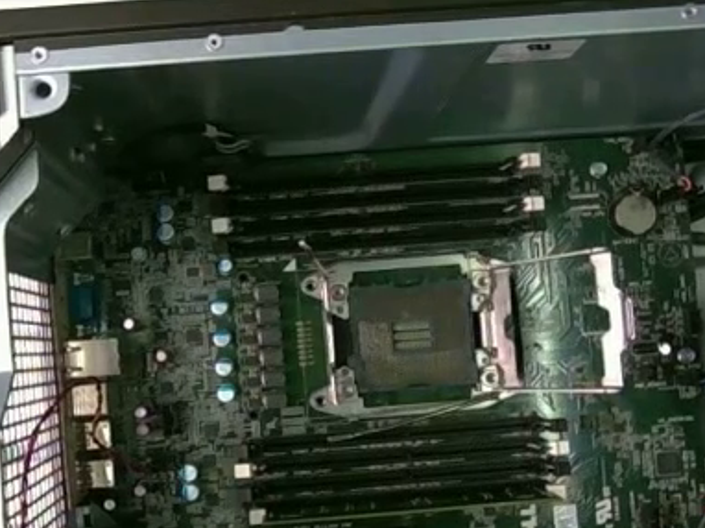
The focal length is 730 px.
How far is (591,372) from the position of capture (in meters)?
0.370

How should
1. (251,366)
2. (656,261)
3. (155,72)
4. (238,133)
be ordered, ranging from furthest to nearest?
(656,261) → (251,366) → (238,133) → (155,72)

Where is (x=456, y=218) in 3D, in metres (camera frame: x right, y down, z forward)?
(0.050, -0.021, 0.368)

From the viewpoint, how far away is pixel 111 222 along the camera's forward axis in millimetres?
348

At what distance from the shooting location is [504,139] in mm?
376

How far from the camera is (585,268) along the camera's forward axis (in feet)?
1.234

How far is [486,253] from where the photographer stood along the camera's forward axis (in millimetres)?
367

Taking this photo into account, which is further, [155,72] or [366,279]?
[366,279]

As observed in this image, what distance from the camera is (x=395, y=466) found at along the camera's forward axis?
351mm

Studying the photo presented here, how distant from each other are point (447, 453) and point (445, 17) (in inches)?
8.29

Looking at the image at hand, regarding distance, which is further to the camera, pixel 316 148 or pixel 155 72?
pixel 316 148

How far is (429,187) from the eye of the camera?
1.209 ft

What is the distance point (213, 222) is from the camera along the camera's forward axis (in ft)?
1.110

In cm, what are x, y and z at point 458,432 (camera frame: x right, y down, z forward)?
(5.1, 8.2, 35.6)

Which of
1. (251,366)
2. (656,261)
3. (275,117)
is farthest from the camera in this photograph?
(656,261)

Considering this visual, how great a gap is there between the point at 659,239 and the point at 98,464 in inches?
11.56

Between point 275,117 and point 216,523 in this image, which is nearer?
point 275,117

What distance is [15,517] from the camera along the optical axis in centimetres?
20.5

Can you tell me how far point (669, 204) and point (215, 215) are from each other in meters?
0.225

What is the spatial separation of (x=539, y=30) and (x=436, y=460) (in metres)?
0.207

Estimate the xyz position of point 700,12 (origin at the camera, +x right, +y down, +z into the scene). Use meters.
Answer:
(0.100, -0.072, 0.230)

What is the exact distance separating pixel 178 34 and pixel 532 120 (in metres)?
0.188

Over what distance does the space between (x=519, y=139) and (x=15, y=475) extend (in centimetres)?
27.9
